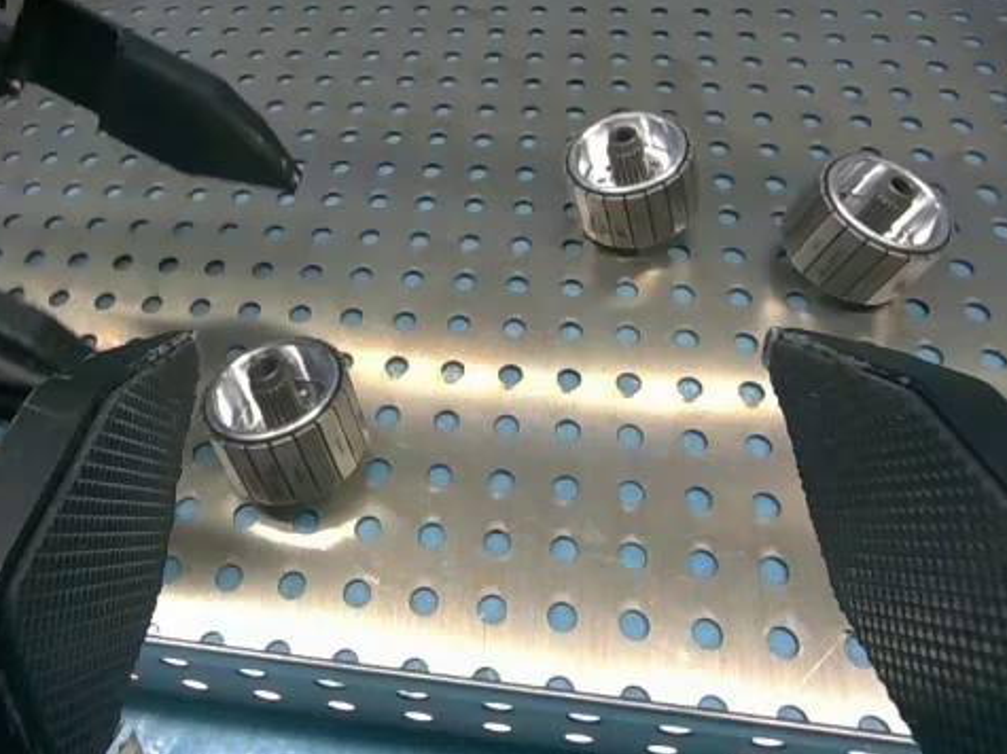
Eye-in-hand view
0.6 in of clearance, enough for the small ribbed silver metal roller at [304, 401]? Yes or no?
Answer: no
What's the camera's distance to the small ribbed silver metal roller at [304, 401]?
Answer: about 8 in
